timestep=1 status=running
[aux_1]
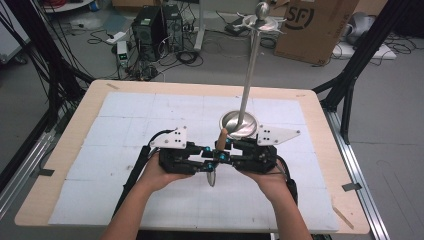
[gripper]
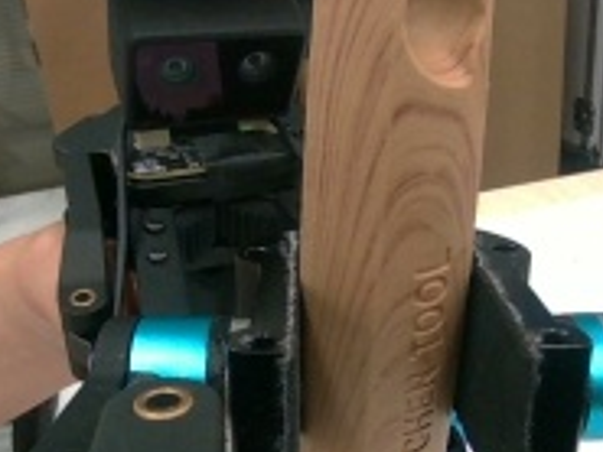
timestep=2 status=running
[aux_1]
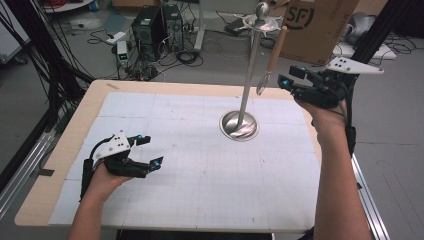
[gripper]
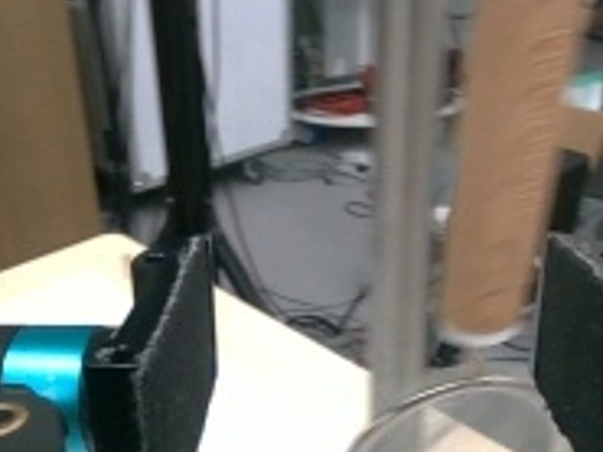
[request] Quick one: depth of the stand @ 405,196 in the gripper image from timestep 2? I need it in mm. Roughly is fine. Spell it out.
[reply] Two hundred two millimetres.
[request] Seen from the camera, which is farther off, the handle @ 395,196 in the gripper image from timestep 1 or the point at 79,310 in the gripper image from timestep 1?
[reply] The point at 79,310 in the gripper image from timestep 1.
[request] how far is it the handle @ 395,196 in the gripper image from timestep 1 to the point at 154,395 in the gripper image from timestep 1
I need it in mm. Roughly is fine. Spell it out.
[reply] Thirty-five millimetres.
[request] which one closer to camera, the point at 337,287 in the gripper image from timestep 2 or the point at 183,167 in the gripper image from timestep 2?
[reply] The point at 183,167 in the gripper image from timestep 2.
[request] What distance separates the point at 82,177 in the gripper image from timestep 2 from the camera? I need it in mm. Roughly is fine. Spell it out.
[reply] Two thousand one hundred sixty-nine millimetres.
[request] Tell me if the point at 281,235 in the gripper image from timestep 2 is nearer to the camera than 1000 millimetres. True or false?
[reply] False.
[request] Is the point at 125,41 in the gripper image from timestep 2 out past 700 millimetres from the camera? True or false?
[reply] True.
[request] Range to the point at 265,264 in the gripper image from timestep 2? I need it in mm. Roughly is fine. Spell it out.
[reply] Two thousand one hundred seven millimetres.
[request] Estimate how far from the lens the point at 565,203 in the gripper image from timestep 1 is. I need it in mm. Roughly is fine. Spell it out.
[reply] Six hundred twenty-four millimetres.
